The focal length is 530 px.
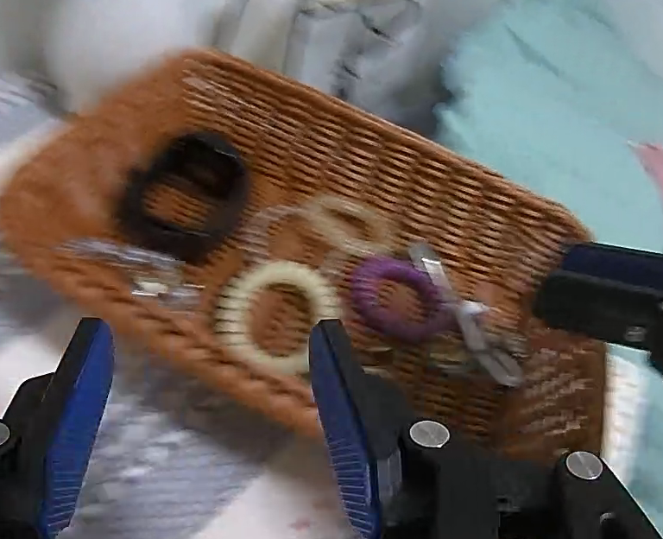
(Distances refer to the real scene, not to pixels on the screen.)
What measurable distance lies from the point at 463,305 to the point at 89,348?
21.6 cm

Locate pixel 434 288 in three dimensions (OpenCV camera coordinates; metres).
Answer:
(0.057, 0.011, 0.289)

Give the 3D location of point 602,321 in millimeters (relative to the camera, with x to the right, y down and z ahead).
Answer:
(88, 19, 155)

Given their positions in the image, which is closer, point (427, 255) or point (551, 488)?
point (551, 488)

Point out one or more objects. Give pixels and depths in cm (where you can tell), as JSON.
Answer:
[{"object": "brown wicker basket", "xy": [357, 137], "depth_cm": 31.1}, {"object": "purple coil tie", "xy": [366, 301]}, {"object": "black rectangular clip", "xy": [186, 193], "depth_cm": 29.5}, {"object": "cream coil hair tie", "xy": [280, 273]}]

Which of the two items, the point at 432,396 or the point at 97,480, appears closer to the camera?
the point at 97,480

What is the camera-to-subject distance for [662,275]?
0.526 feet

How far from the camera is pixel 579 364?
0.246 m

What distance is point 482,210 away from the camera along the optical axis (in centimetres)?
31.3

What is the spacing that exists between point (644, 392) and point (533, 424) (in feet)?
0.500

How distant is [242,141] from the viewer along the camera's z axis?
0.326 metres

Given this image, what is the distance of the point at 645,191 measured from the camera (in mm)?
585

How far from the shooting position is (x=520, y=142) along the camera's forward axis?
0.409m

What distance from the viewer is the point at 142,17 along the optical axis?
27.2 centimetres

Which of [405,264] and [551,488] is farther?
[405,264]

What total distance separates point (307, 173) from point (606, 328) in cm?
21.3

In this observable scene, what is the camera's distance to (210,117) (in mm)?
323

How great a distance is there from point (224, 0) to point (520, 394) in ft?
1.492
